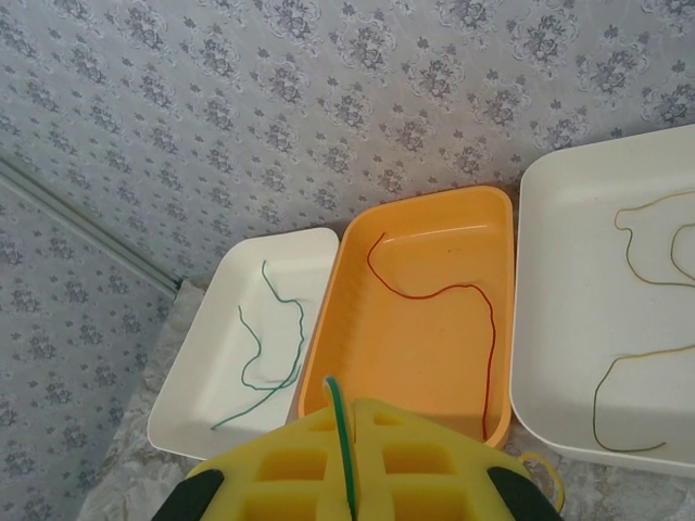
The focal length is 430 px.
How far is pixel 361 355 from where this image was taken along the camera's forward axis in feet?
1.93

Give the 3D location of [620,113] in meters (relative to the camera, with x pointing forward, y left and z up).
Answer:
(0.486, -0.314, 0.171)

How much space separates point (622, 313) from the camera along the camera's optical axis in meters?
0.46

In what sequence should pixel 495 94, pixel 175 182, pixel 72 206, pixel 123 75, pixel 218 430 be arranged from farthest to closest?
1. pixel 72 206
2. pixel 175 182
3. pixel 218 430
4. pixel 123 75
5. pixel 495 94

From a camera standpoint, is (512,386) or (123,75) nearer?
(512,386)

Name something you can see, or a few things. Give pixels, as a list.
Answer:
- yellow-tan cable (642,356)
- thin green-and-yellow cable (344,435)

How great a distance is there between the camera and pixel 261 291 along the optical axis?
77.9cm

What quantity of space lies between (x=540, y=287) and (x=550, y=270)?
28 millimetres

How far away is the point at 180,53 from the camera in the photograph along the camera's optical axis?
0.51m

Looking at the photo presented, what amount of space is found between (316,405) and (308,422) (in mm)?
472

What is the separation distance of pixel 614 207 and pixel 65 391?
931 mm

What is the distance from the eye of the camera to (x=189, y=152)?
2.128 feet

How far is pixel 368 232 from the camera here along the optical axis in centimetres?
66.6

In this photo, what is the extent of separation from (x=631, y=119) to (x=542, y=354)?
0.29 metres

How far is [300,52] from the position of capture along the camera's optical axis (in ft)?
1.60

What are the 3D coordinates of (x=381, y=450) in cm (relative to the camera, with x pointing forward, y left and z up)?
(7.0, -0.5, -3.1)

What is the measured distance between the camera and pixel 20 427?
69.3 cm

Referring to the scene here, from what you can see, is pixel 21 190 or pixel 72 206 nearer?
pixel 21 190
